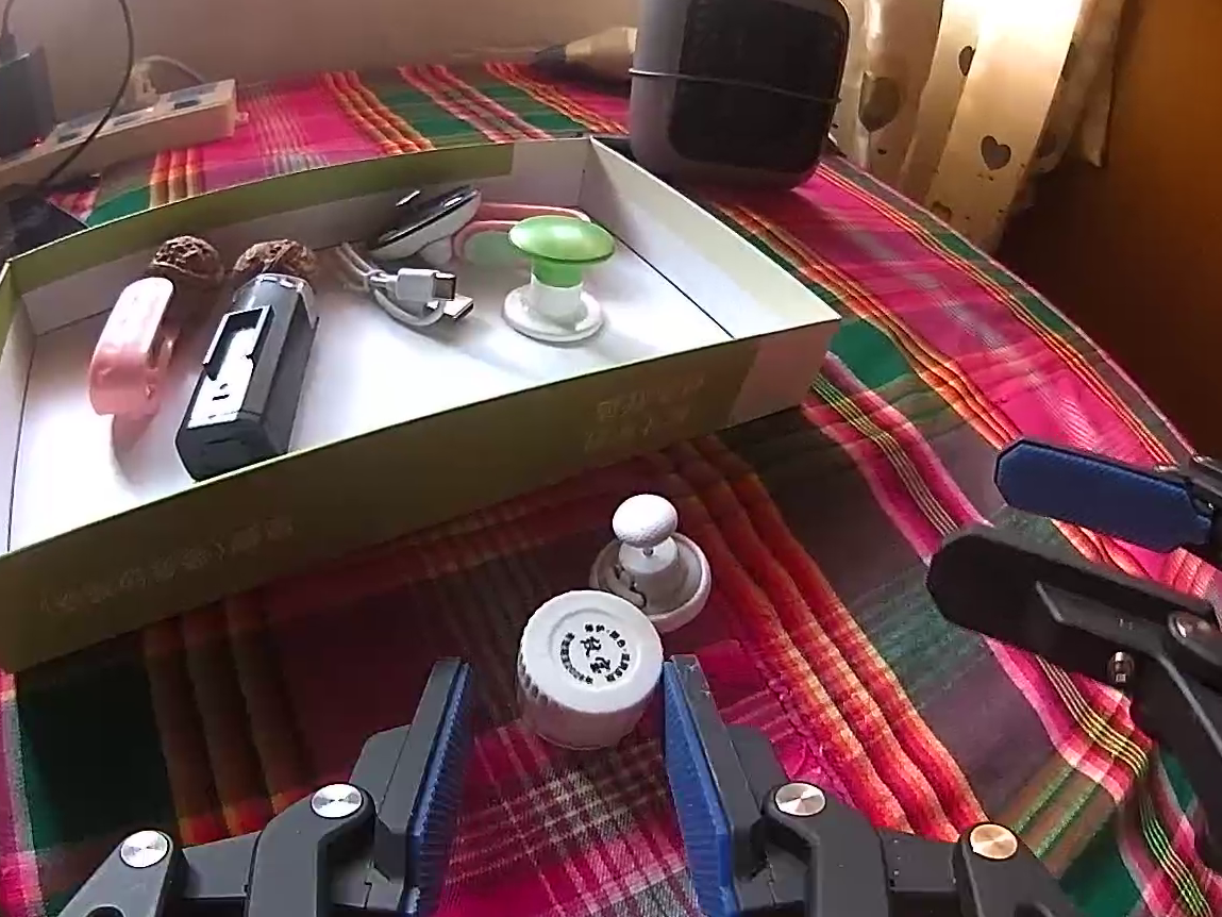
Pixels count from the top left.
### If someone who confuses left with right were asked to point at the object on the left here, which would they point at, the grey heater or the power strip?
the grey heater

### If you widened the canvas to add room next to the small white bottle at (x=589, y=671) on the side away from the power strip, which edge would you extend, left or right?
right

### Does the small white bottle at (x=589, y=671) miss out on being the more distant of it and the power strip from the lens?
yes

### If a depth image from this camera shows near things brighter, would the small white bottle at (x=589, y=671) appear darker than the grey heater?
no

